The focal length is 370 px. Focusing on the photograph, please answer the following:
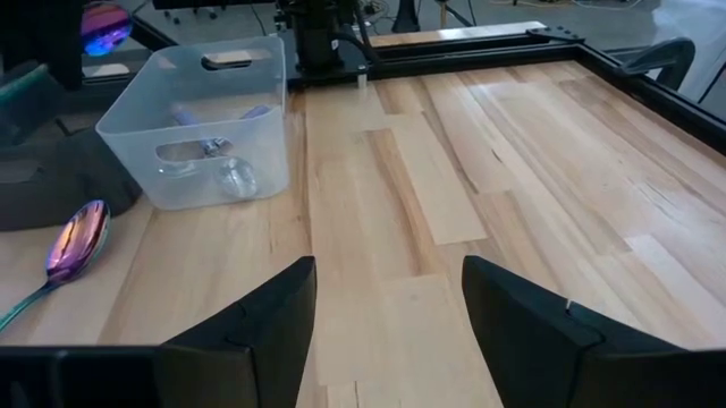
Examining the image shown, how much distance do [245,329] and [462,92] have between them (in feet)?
1.547

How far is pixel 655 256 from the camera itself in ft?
0.867

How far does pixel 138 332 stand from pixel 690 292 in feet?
1.193

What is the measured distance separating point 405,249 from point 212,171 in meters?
0.169

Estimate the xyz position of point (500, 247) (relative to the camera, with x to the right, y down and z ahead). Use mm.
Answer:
(106, 32, 278)

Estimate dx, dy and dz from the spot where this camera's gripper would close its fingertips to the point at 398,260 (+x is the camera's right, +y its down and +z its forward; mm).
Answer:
(17, 22, 164)

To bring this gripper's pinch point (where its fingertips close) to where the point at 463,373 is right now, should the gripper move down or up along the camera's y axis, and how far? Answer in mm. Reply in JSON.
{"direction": "down", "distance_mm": 77}

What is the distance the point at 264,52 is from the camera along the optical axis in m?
0.438

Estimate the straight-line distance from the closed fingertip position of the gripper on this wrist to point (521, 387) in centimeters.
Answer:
4.4

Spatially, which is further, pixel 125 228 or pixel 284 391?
pixel 125 228

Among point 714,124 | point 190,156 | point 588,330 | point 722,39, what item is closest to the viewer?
point 588,330

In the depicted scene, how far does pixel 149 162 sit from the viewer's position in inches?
11.21

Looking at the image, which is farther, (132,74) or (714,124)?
(132,74)

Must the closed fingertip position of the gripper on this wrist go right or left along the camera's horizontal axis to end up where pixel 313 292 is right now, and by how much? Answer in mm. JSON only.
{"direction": "left", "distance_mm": 23}

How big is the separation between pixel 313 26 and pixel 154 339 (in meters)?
0.393

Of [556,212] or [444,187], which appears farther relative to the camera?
[444,187]

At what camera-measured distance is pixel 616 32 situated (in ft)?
9.790

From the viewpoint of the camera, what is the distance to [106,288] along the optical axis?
0.871 ft

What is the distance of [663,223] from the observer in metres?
0.288

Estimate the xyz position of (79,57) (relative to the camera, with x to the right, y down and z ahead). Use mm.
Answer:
(-253, -134, 327)

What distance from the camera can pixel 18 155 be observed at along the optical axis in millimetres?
265

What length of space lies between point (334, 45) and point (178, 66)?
0.638 ft

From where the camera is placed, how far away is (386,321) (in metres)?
0.236

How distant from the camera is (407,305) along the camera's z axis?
24.4 cm

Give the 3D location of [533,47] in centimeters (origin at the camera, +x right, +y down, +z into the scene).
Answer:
(25.5, -23.4, 53.8)

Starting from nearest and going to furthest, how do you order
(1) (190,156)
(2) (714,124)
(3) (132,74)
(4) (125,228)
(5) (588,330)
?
1. (5) (588,330)
2. (1) (190,156)
3. (4) (125,228)
4. (2) (714,124)
5. (3) (132,74)

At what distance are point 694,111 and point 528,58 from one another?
0.219 m
